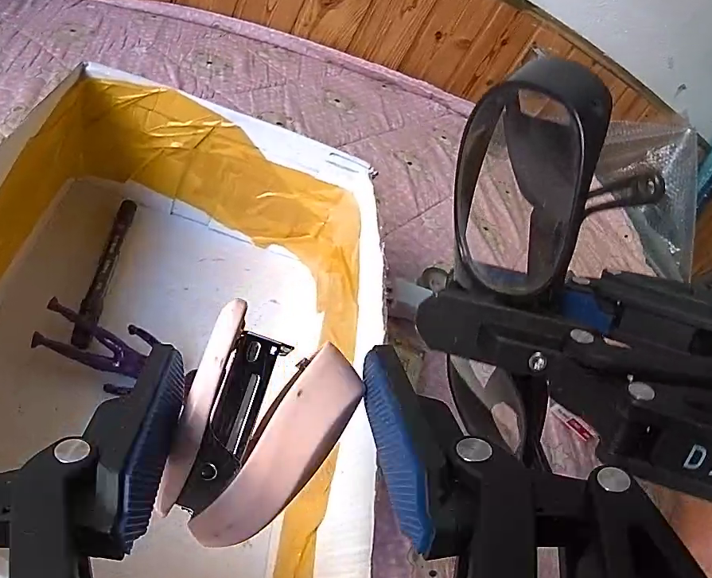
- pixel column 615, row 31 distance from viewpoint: 71.7 centimetres.
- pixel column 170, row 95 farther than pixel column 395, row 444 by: 20.4 centimetres.
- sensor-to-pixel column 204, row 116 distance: 31.3 centimetres.
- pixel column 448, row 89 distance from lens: 77.8 centimetres.
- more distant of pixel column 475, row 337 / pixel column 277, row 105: Pixel column 277, row 105.
